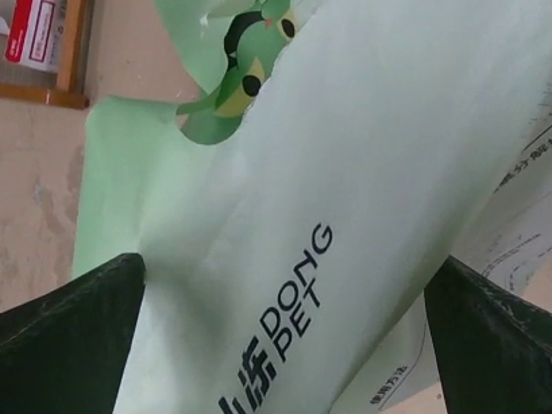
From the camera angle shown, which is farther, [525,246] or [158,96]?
[158,96]

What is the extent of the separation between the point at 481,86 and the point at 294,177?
4.4cm

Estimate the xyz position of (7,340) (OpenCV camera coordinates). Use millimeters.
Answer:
(-43, 21, 88)

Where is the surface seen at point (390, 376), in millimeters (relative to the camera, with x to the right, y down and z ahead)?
(37, 54, 167)

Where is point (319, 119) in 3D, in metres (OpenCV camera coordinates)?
(0.009, -0.019, 0.113)

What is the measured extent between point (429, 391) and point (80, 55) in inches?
12.88

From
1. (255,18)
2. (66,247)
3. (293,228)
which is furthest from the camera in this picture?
(66,247)

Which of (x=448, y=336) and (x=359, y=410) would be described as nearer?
(x=448, y=336)

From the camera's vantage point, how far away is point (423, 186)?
0.336ft

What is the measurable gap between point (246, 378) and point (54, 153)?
34.8 cm

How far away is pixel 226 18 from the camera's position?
19.6 centimetres

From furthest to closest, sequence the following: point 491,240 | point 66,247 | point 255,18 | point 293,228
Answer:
point 66,247 > point 255,18 > point 491,240 > point 293,228

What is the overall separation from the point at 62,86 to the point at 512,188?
0.328 m

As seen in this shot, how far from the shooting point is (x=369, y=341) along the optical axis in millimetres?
115

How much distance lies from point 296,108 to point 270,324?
50mm

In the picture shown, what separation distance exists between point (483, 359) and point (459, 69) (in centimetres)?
5.6

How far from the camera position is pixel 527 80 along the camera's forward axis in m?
0.091

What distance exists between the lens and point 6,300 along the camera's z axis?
1.509ft

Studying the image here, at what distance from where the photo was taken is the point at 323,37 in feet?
0.363

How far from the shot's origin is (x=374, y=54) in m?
0.104

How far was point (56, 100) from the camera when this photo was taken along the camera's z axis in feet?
1.220

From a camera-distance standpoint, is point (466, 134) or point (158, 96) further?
point (158, 96)

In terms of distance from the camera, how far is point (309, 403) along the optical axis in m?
0.121
